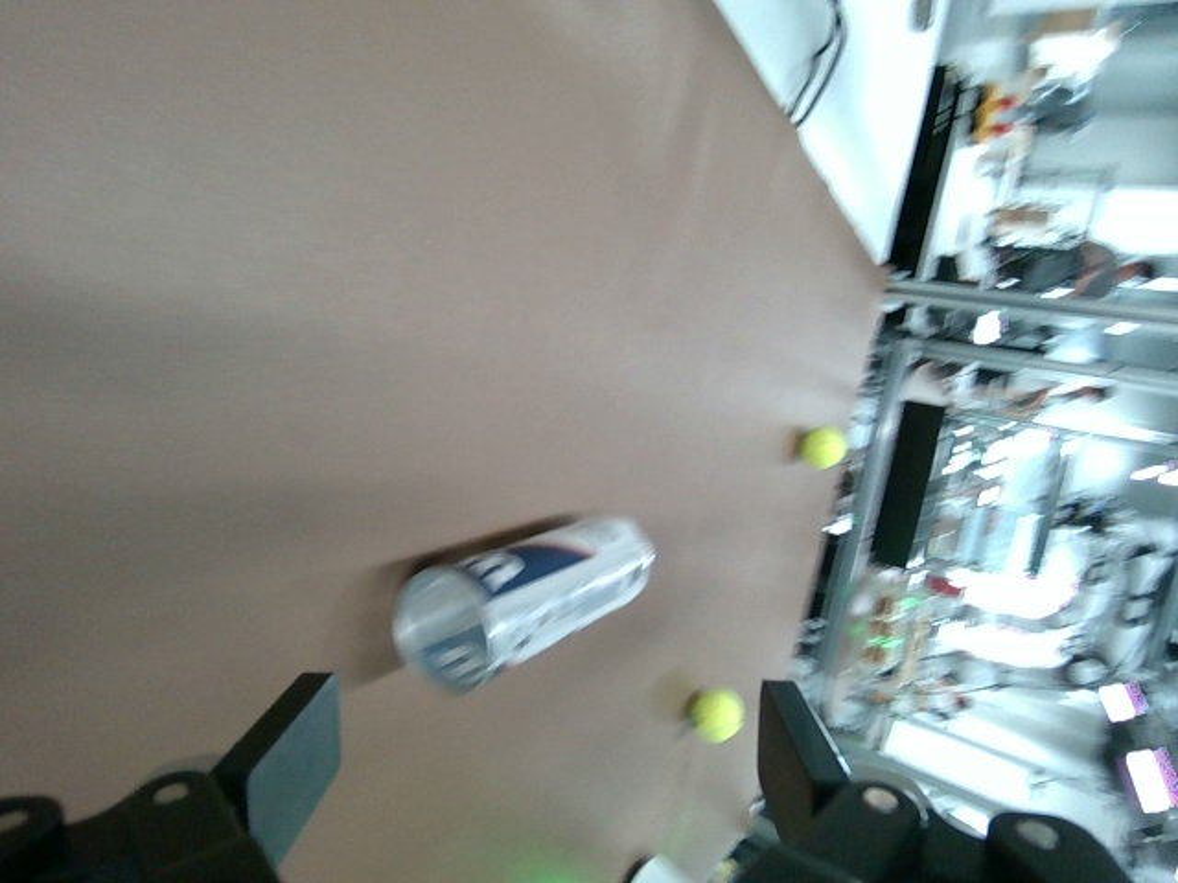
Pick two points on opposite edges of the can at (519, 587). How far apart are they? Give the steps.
Physical size: about 7.2 cm
Endpoints: (500, 548), (549, 647)
Size in the image = sqrt((549 - 500)^2 + (647 - 548)^2) = 110 px
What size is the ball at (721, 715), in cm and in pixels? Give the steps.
Physical size: about 7.6 cm
Endpoints: (687, 715), (742, 715)
Size in the image = 742 - 687 = 55 px
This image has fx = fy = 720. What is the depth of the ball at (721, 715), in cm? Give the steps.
Depth = focal length * physical size / size in the image = 720 * 7.6 / 55 = 99.5 cm
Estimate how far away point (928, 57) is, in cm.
136.1
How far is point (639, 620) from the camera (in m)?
0.763
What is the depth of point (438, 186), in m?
0.388
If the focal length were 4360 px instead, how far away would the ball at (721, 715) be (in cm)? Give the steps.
Depth = focal length * physical size / size in the image = 4360 * 7.6 / 55 = 602.5 cm
